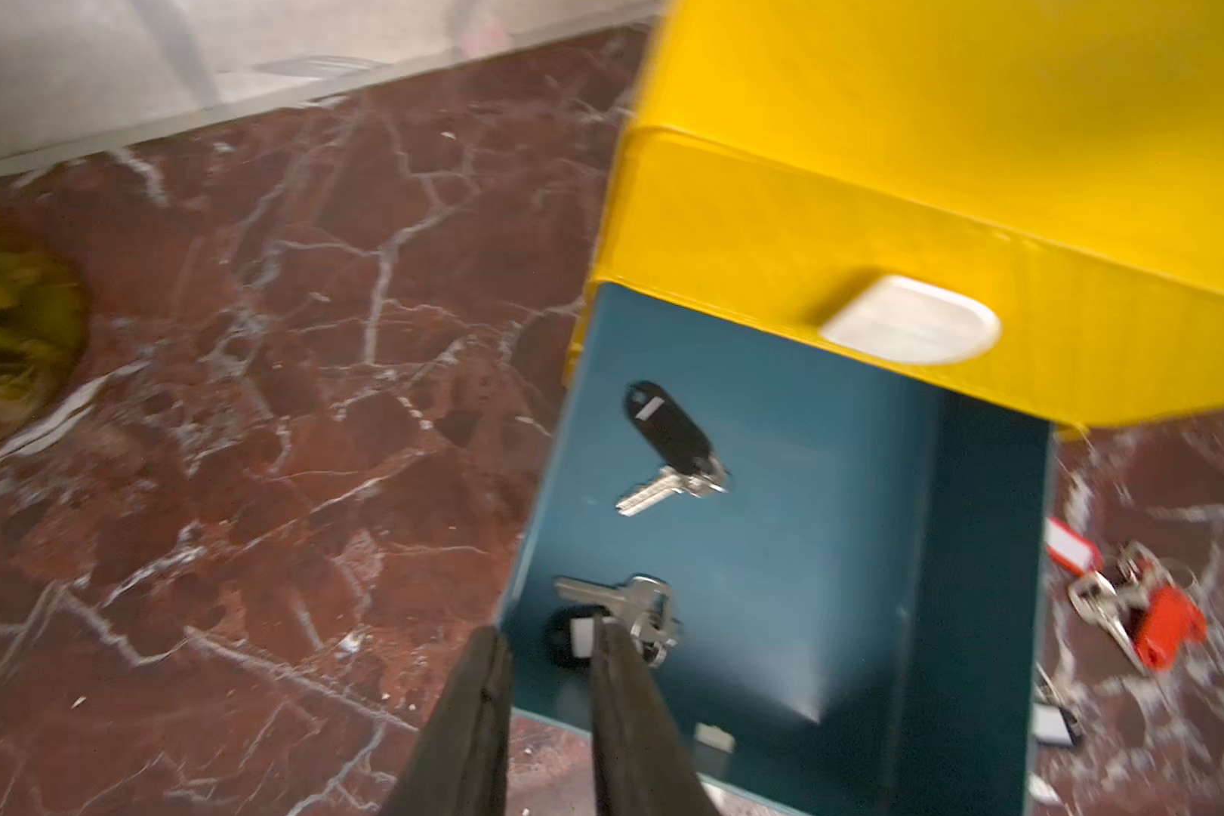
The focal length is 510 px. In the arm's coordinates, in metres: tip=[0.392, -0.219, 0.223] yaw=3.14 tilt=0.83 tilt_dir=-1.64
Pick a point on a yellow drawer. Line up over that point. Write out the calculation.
Yellow drawer: at (966, 103)
Where the gripper would land: (527, 601)
Gap right in the picture ≈ 0.108 m
Gap up in the picture ≈ 0.117 m
Picture right, in the arm's axes = (cos(yaw), sin(yaw)) = (cos(3.14), sin(3.14)) = (-1.000, 0.002)
Picture up, in the arm's axes = (-sin(yaw), cos(yaw)) = (-0.002, -1.000)
Move = gap right * picture right + gap up * picture up = 0.108 * (-1.000, 0.002) + 0.117 * (-0.002, -1.000) = (-0.108, -0.117) m
Goal = tip + move = (0.392, -0.219) + (-0.108, -0.117) = (0.284, -0.336) m
Length of the move = sqrt((-0.108)^2 + (-0.117)^2) = 0.159 m
Lined up before the move (within 0.02 m)? 0.159 >= 0.02, so no
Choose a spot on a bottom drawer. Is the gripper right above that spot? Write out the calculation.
Bottom drawer: at (850, 575)
Where the gripper would land: (527, 601)
Gap right in the picture ≈ 0.149 m
Gap up in the picture ≈ 0.009 m
Picture right, in the arm's axes = (cos(yaw), sin(yaw)) = (cos(3.14), sin(3.14)) = (-1.000, 0.002)
Picture up, in the arm's axes = (-sin(yaw), cos(yaw)) = (-0.002, -1.000)
Move = gap right * picture right + gap up * picture up = 0.149 * (-1.000, 0.002) + 0.009 * (-0.002, -1.000) = (-0.149, -0.009) m
Goal = tip + move = (0.392, -0.219) + (-0.149, -0.009) = (0.243, -0.228) m
Length of the move = sqrt((-0.149)^2 + (-0.009)^2) = 0.149 m
Lined up (within 0.02 m)? 0.149 >= 0.02, so no
